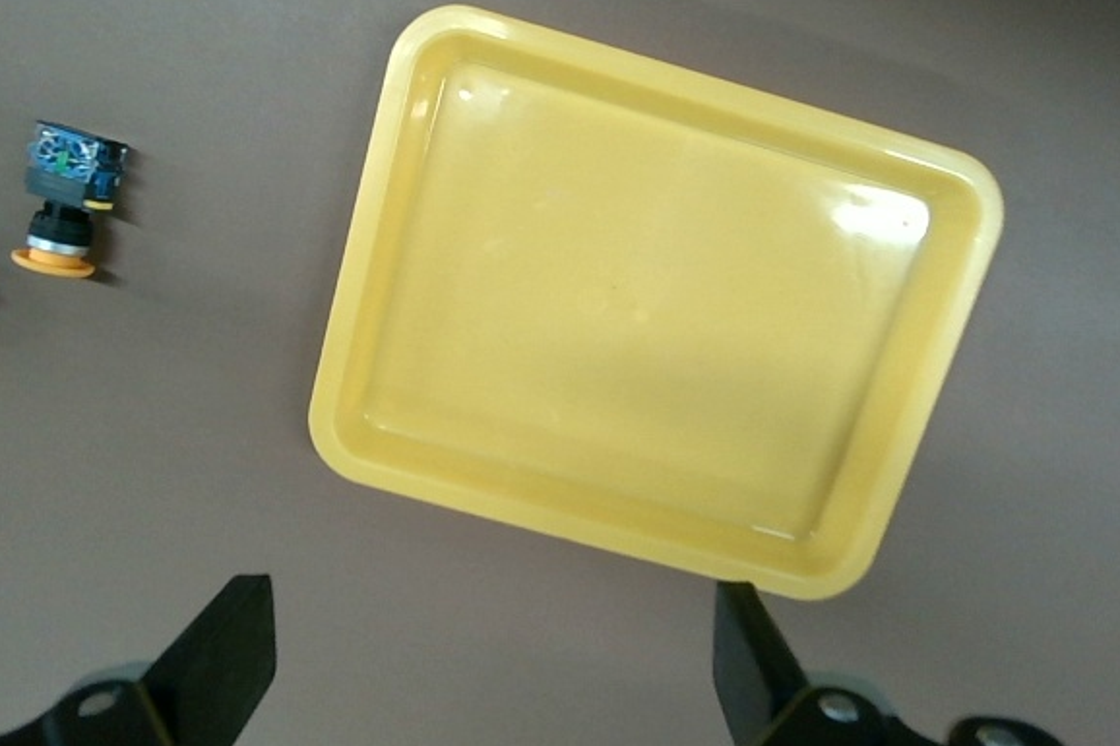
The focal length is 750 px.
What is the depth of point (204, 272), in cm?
43.5
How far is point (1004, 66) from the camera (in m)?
0.408
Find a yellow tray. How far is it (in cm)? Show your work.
Location: (652, 309)
Edge pixels: (351, 225), (935, 397)
Size in pixels = sqrt((935 - 351)^2 + (397 - 225)^2) = 609 px
Real size: about 33.5 cm
Distance = focal length * real size / size in pixels = 750 * 33.5 / 609 = 41.3 cm
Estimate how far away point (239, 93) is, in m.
0.416
